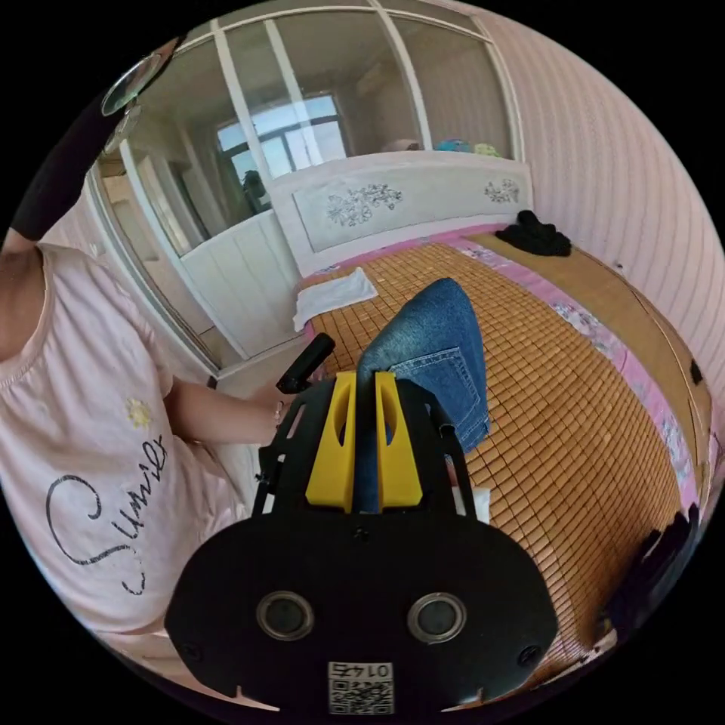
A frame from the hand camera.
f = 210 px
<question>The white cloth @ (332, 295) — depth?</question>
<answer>Along the camera's viewing axis, the white cloth @ (332, 295) is 33.1 inches out.</answer>
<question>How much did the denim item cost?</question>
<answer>Can't tell from the photo.</answer>
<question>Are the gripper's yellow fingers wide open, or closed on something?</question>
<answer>The yellow fingers are nearly closed, with blue denim between them.</answer>
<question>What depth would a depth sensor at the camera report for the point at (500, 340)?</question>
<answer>The camera's distance to the point at (500, 340) comes out to 21.5 inches.</answer>
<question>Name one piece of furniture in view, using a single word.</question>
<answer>Bed</answer>
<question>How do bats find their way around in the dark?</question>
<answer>Many bats make high-pitched sounds and listen for the echoes.</answer>
